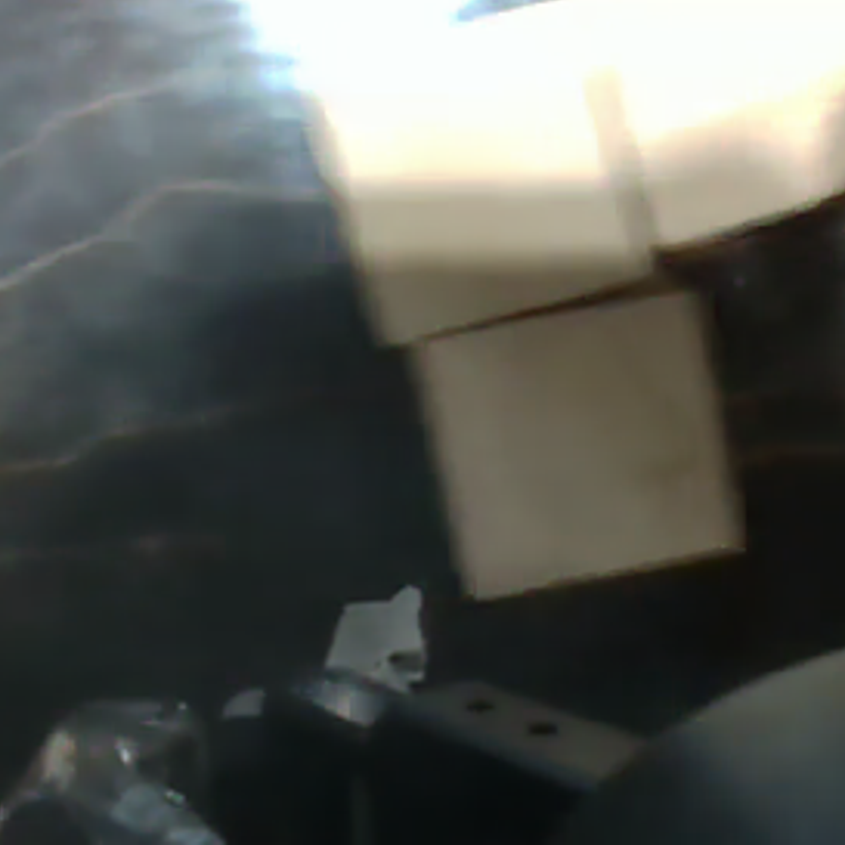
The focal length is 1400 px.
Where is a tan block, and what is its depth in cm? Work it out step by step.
Position in the image: (456, 134)
Edge pixels: (439, 43), (513, 315)
Apparent size = √((513 - 439)² + (315 - 43)²) = 282 px
Actual size ≈ 4.8 cm
Distance = focal length × actual size / apparent size = 1400 × 4.8 / 282 = 23.8 cm
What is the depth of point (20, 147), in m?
0.279
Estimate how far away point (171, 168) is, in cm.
28.2
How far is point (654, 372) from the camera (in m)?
0.245
